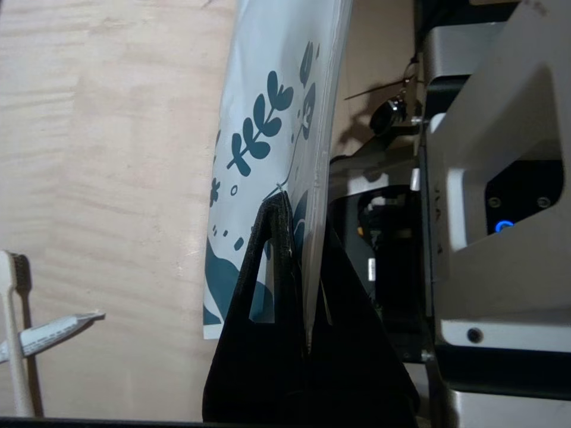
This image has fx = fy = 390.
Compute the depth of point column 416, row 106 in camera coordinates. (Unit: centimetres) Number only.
39.5

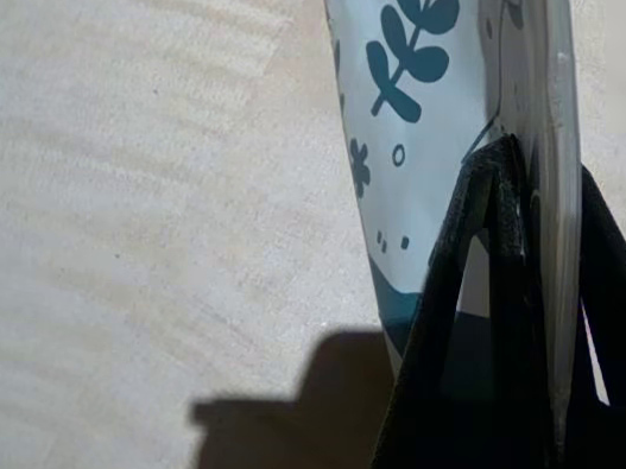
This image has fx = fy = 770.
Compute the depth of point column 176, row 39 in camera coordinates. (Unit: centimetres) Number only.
18.4

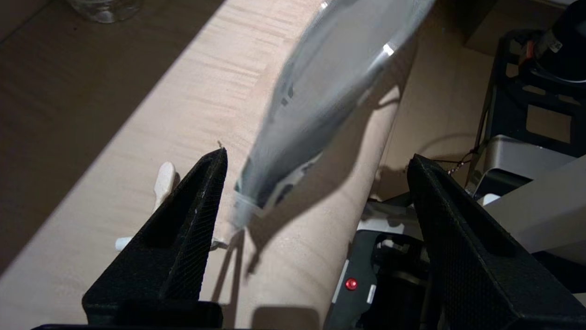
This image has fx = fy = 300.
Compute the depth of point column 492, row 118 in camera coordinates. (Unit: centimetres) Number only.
40.0

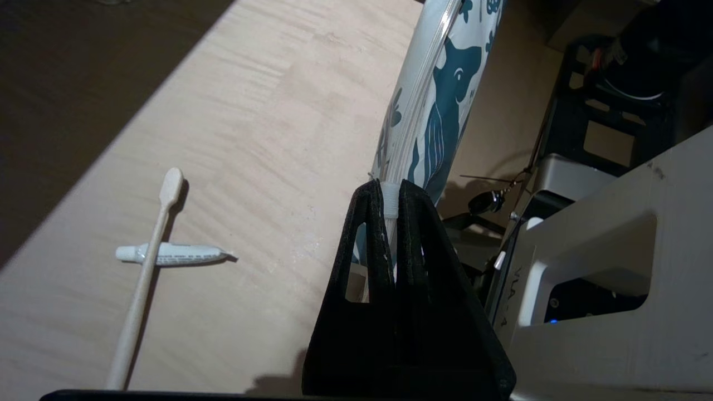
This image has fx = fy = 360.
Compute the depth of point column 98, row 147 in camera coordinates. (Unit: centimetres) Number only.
25.9

